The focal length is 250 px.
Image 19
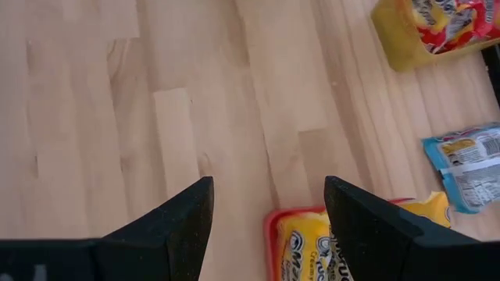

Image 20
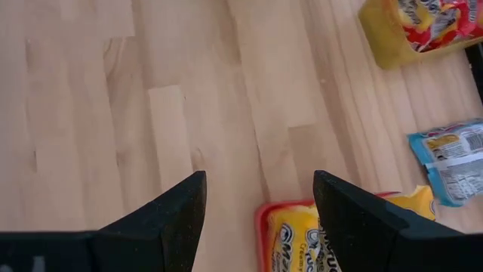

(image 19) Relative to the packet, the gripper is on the left.
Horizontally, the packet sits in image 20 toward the right.
